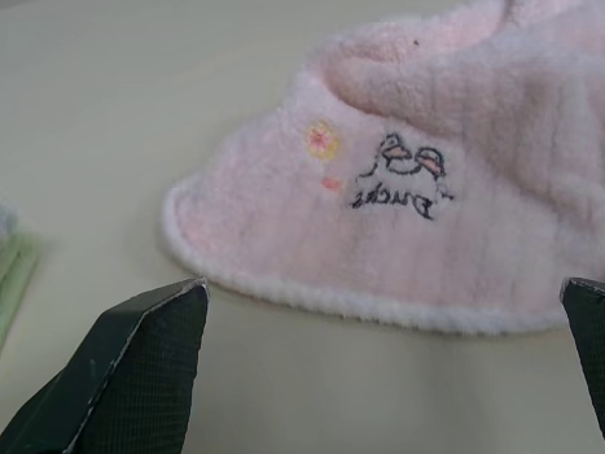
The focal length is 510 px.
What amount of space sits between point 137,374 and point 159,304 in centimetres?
1.3

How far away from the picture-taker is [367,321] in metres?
0.165

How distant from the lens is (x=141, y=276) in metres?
0.197

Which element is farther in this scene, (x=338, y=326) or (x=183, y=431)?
(x=338, y=326)

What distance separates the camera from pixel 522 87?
19.3 cm

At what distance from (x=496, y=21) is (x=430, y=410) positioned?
0.733ft

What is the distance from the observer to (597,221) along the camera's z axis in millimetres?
173

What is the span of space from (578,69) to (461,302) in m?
0.103

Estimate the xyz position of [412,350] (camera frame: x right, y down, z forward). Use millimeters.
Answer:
(34, 38, 155)

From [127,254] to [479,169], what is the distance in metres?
0.144

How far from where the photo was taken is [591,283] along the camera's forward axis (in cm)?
9.2

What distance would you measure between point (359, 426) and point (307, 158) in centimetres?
11.3

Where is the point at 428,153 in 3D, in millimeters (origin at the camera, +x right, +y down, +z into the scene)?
(51, -30, 206)

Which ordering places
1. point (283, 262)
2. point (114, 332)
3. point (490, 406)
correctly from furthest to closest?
point (283, 262)
point (490, 406)
point (114, 332)

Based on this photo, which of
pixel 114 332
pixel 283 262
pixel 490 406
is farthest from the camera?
pixel 283 262

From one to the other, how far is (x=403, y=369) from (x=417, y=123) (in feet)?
0.348

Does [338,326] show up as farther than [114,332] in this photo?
Yes

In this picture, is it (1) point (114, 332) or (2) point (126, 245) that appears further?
(2) point (126, 245)

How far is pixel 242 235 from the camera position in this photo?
0.656 ft

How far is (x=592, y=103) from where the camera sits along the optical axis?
18.8cm

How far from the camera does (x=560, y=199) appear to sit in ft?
0.597

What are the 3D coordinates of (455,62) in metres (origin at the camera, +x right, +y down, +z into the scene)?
(0.061, -0.065, 0.203)

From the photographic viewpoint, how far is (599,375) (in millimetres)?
85
